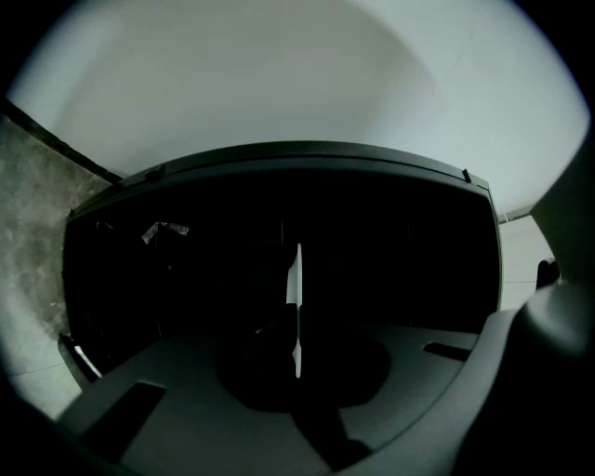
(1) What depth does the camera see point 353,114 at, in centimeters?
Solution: 21.5 centimeters.
